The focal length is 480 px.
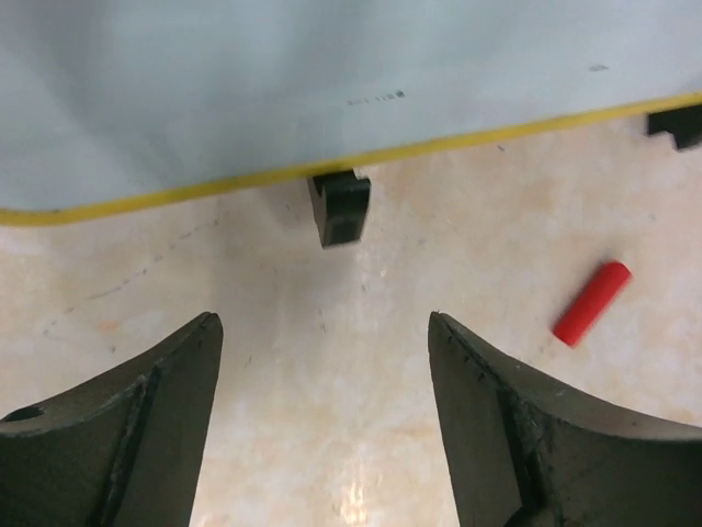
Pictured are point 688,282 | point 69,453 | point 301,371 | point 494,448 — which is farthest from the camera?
point 688,282

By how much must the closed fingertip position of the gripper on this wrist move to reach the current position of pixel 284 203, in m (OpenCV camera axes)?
(-0.015, -0.041, 0.019)

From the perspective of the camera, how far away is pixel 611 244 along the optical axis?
0.222 m

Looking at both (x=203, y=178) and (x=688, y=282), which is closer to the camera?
(x=203, y=178)

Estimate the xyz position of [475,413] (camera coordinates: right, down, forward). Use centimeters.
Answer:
(2.7, 3.3, 10.5)

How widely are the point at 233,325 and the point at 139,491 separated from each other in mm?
90

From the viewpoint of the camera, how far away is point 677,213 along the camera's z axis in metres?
0.231

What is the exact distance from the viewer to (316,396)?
0.191 metres

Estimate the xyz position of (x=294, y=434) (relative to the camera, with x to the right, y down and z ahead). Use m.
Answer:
(-0.023, 0.069, 0.191)

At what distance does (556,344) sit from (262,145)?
0.171 meters

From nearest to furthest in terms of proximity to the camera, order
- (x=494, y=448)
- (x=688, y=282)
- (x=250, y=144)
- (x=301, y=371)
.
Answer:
1. (x=494, y=448)
2. (x=250, y=144)
3. (x=301, y=371)
4. (x=688, y=282)

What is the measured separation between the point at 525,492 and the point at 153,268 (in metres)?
0.130

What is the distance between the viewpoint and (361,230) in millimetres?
153

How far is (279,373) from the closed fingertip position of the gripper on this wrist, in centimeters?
4.5

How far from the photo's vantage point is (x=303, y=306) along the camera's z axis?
17.9 cm

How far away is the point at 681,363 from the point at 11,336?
0.308 metres

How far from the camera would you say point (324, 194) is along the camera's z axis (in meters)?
0.140

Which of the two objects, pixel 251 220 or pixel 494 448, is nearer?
pixel 494 448

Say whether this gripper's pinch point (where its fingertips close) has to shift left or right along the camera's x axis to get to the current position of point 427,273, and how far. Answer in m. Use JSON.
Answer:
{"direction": "right", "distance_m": 0.039}

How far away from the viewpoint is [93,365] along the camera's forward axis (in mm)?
159

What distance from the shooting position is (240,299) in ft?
0.560

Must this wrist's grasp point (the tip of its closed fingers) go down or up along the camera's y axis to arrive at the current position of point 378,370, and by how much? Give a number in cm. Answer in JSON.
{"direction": "down", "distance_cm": 2.5}

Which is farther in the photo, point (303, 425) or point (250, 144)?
point (303, 425)

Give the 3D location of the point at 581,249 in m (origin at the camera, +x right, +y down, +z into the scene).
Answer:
(0.103, -0.006, 0.217)

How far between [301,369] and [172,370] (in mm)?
89

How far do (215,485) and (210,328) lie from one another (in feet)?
0.290

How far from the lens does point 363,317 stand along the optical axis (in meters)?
0.189
